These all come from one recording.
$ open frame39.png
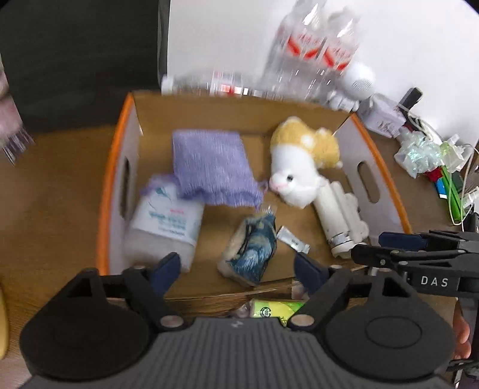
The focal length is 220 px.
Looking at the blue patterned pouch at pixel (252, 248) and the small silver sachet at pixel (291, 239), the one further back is the small silver sachet.
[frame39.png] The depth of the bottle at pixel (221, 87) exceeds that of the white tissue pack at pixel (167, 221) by 0.091 metres.
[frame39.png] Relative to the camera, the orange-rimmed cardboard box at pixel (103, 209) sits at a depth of 0.154 metres.
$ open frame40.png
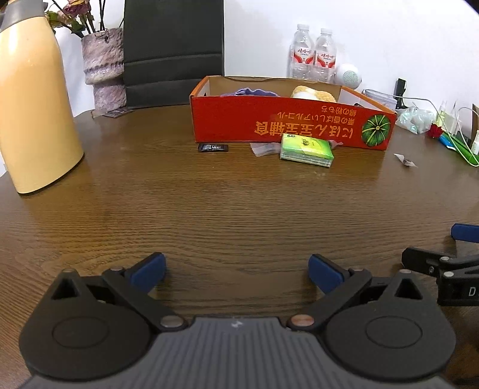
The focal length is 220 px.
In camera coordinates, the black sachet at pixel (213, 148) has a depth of 0.289 metres.
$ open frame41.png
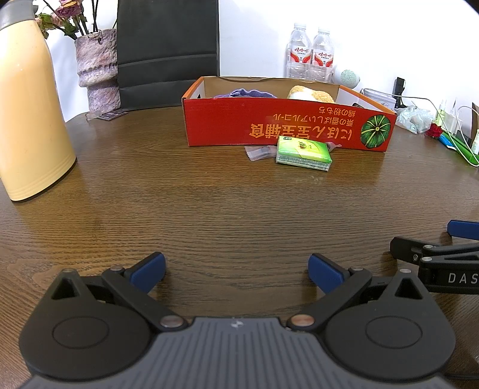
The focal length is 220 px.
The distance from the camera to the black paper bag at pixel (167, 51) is 0.402 metres.
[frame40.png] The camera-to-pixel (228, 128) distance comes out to 0.293 metres.
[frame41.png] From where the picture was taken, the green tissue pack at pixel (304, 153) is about 0.243 metres away.
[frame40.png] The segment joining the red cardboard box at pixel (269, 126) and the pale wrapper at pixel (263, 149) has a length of 0.038 metres.
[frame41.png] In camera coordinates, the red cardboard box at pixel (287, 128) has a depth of 0.283 metres.
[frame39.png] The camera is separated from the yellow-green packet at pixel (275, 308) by 0.191 metres.
